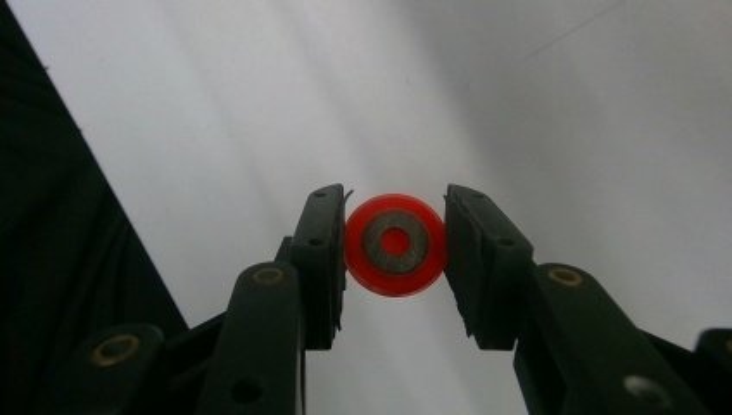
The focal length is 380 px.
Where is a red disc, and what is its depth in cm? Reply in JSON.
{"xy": [392, 284], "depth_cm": 8.7}
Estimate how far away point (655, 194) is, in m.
0.174
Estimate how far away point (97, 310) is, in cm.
25.9
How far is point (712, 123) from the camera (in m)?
0.171
